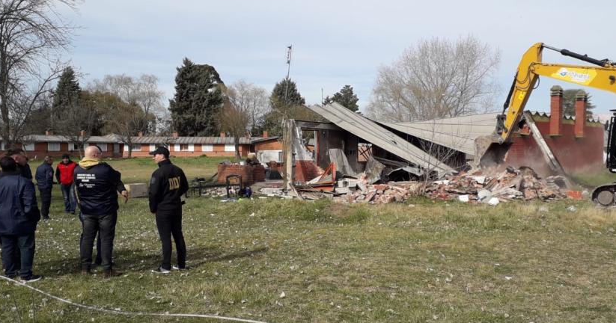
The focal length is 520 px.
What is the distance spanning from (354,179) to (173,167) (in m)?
13.3

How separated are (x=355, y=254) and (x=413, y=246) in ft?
4.87

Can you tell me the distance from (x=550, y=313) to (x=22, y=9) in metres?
20.1

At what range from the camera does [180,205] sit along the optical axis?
8036 millimetres

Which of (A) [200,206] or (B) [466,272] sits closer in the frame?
(B) [466,272]

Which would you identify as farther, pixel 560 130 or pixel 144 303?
pixel 560 130

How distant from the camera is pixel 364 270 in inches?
315

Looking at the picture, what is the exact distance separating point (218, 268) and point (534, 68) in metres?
15.8

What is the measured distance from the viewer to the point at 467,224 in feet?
41.5

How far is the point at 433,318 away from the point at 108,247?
466 cm

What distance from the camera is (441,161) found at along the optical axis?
2177 centimetres

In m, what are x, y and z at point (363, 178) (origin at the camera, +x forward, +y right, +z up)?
(20.31, 2.16, -0.65)

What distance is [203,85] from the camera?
67732 mm

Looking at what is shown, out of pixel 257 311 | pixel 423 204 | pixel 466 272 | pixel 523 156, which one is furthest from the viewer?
pixel 523 156

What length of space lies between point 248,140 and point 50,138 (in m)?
25.0

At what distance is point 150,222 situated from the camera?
13.6 metres

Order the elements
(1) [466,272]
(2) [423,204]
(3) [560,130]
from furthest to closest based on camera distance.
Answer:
1. (3) [560,130]
2. (2) [423,204]
3. (1) [466,272]

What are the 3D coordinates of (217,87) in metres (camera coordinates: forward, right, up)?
(70.68, -12.16, 9.94)

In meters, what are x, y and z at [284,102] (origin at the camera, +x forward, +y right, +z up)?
(68.06, -3.10, 7.76)

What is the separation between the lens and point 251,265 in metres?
8.40

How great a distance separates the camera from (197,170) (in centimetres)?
4055

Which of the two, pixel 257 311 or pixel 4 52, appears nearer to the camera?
pixel 257 311

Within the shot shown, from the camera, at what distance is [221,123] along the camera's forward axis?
6864 cm
